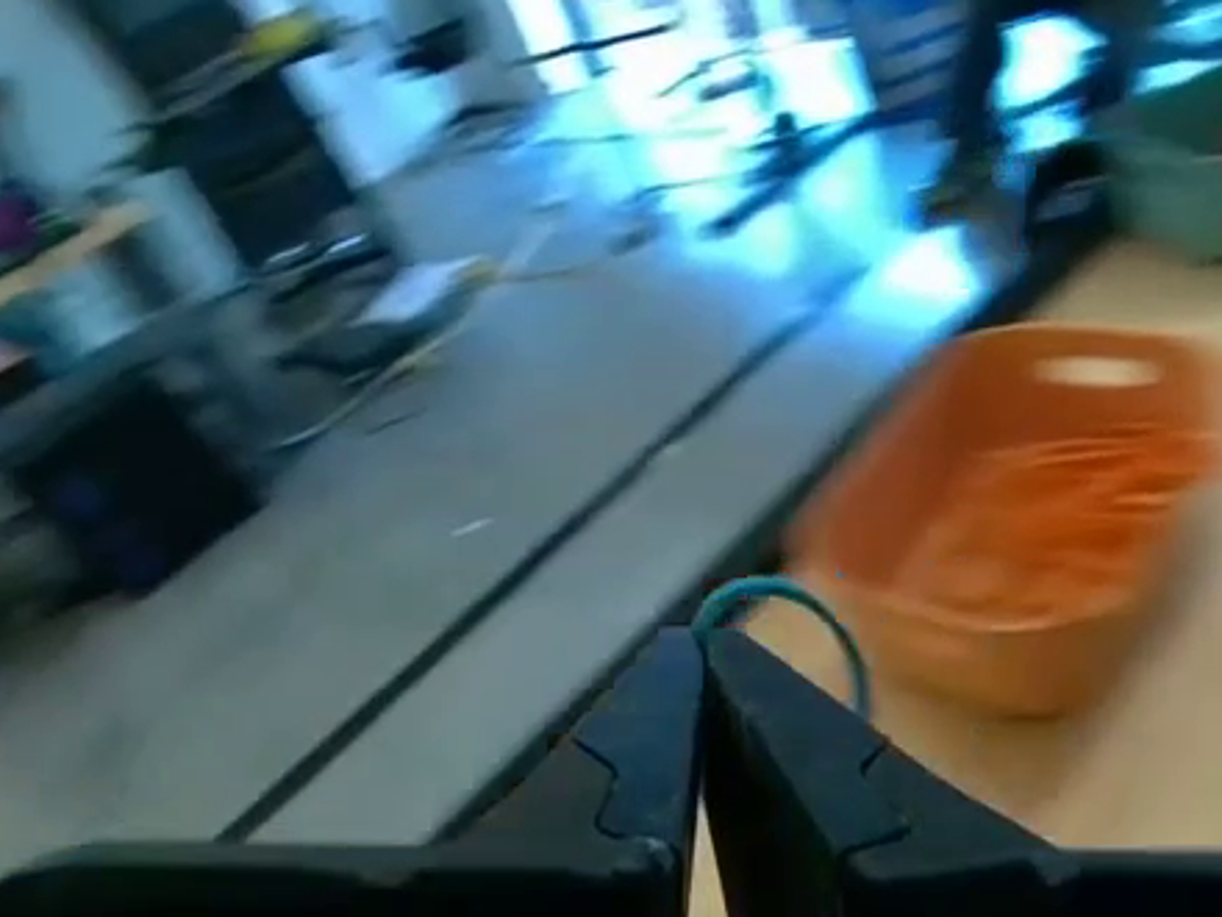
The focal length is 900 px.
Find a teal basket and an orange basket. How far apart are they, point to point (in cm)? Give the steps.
Teal basket: pixel (1198, 198), depth ≈ 41.9 cm
Orange basket: pixel (987, 532), depth ≈ 34.6 cm
Difference in the image plane ≈ 20.3 cm
Depth difference = 41.9 − 34.6 = 7.3 cm
Distance = √(difference in the image plane² + depth difference²) = √(20.3² + 7.3²) = 21.6 cm
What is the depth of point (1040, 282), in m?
0.463
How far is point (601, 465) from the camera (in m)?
1.990
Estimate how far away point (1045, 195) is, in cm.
50.5
